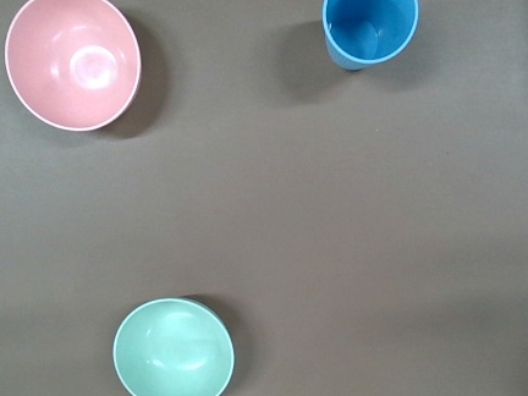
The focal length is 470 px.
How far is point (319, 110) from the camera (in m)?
0.530
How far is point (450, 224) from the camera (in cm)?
55.0
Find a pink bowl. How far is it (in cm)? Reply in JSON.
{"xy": [71, 47], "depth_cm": 51.2}
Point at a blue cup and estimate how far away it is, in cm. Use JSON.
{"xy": [369, 6], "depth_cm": 47.6}
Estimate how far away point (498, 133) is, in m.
0.531
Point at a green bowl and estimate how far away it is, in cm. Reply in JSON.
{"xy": [174, 358], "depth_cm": 57.9}
